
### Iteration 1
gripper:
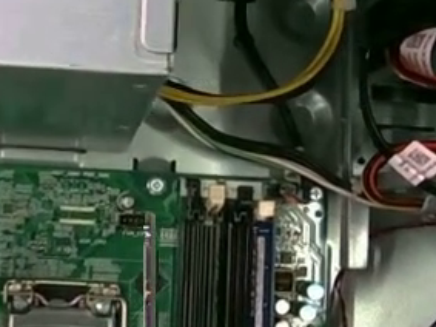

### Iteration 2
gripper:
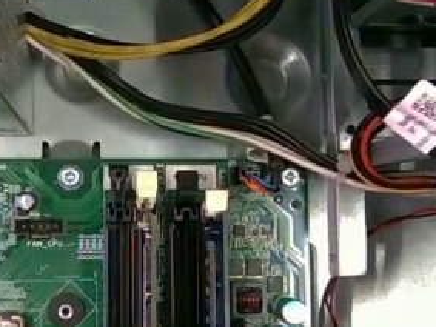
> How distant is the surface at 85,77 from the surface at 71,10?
Around 36 millimeters

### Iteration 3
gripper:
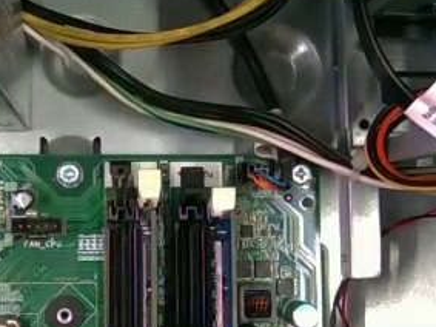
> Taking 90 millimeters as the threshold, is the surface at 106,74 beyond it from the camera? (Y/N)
Y
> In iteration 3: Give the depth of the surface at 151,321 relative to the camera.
Around 181 millimeters
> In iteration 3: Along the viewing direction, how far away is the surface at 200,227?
Around 180 millimeters
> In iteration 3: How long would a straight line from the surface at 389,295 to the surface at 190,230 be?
Around 80 millimeters
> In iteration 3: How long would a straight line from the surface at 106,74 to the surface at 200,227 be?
Around 53 millimeters
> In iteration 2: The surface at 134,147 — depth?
Around 209 millimeters
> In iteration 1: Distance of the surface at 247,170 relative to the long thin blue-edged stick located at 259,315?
Around 68 millimeters
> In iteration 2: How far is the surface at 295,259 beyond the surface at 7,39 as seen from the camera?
Around 62 millimeters
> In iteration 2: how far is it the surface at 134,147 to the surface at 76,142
Around 20 millimeters
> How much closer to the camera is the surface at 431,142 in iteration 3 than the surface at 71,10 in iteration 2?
49 millimeters
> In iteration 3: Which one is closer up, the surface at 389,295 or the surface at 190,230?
The surface at 190,230
